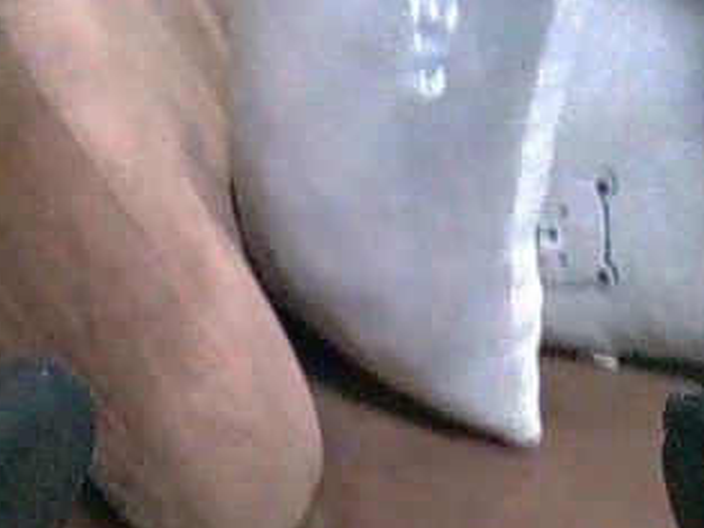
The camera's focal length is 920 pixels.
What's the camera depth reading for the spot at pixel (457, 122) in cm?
47.4
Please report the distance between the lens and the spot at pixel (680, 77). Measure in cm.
53.3
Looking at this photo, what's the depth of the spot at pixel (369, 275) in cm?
53.7
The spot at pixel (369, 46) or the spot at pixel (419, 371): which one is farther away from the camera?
spot at pixel (419, 371)
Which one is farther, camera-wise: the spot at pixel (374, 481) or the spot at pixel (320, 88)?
spot at pixel (374, 481)
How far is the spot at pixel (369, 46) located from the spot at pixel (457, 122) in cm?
5.8
